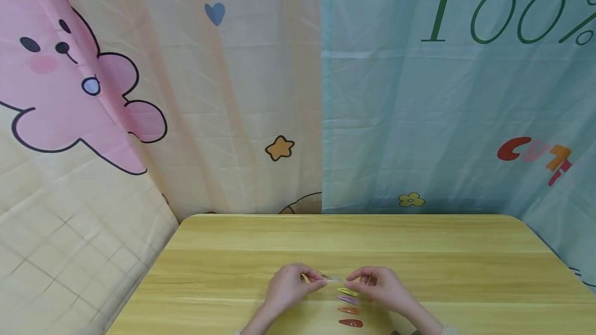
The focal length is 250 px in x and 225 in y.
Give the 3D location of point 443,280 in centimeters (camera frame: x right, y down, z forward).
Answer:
(33.2, 28.7, 53.8)

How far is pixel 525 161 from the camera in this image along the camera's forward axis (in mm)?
678

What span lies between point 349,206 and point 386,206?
0.142m

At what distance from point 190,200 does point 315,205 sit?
15.58 inches

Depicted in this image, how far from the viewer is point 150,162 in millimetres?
738

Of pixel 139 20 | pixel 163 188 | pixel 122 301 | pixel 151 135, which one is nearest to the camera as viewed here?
pixel 139 20

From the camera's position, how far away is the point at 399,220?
2.264 feet

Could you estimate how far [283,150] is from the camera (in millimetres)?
701

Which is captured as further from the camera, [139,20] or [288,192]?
[288,192]

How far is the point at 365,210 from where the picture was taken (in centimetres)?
82.7

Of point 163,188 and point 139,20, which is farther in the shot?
point 163,188

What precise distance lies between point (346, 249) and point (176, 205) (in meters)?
0.564

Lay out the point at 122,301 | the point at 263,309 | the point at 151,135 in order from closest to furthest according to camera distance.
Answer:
the point at 263,309 < the point at 122,301 < the point at 151,135

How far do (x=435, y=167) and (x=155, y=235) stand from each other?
2.680 ft

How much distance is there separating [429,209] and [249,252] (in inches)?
23.57

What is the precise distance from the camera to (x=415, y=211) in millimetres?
820

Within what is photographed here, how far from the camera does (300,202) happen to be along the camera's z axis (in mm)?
830

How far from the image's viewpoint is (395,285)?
16.49 inches

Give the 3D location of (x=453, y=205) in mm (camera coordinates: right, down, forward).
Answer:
(516, 139, 791)

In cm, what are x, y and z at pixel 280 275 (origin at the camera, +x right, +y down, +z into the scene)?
(-3.2, 22.1, 45.7)

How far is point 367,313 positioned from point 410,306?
0.128 metres

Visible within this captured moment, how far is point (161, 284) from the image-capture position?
59.0 centimetres
